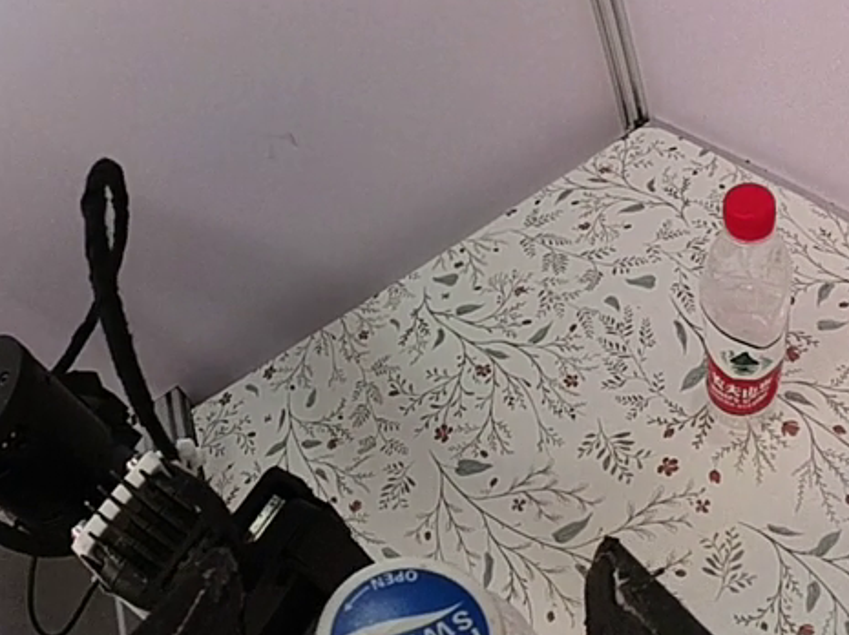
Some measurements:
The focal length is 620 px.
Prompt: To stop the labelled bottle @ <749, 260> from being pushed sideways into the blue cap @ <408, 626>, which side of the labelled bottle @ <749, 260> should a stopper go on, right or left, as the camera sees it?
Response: left

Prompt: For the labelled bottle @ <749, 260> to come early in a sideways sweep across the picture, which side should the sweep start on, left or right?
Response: right

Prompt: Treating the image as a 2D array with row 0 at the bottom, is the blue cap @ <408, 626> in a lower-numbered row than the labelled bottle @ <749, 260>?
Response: yes

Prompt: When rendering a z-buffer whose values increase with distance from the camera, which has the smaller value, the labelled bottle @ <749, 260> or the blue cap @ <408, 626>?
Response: the blue cap

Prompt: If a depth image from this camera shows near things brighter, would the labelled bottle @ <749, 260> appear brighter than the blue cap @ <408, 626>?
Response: no

